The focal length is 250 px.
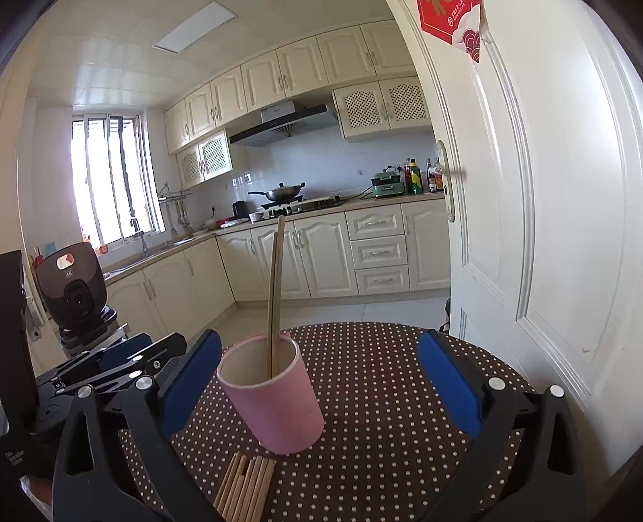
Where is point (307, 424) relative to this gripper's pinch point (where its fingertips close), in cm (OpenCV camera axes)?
(-1.4, 11.6, 7.0)

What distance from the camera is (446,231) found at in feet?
5.006

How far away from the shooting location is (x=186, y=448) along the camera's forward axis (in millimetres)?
200

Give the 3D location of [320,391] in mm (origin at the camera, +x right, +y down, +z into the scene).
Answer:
(-2, 163, 286)

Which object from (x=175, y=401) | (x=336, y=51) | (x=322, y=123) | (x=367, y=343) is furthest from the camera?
(x=322, y=123)

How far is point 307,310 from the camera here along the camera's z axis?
6.515 ft

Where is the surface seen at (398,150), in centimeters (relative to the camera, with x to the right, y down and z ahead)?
(64.9, -94.1, 186.9)

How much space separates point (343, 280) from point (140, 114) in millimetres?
2642

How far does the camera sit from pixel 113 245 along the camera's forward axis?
1.562 m

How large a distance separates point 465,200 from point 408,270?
1.184 meters

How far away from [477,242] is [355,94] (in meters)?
1.634

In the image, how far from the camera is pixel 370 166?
6.541 ft

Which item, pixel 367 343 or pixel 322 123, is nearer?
pixel 367 343

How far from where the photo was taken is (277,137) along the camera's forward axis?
1.989 m

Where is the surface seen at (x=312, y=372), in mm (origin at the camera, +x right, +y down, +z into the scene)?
(-12, 152, 322)

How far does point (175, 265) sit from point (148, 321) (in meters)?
0.468

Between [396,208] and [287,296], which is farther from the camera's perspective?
[287,296]

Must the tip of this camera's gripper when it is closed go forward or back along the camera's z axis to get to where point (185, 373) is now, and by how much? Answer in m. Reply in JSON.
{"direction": "back", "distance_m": 0.054}

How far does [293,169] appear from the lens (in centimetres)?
217.8

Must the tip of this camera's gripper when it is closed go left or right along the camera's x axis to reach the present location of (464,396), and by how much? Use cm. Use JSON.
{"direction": "right", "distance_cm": 4.7}

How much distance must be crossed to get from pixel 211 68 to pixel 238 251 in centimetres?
171.3

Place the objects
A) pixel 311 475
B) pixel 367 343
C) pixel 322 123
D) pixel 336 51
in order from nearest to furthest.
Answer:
pixel 311 475
pixel 367 343
pixel 336 51
pixel 322 123

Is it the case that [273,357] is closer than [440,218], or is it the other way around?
[273,357]

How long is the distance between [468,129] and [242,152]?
2217 millimetres

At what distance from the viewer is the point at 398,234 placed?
1636 millimetres

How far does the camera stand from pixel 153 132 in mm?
1854

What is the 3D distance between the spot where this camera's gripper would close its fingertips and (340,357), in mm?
241
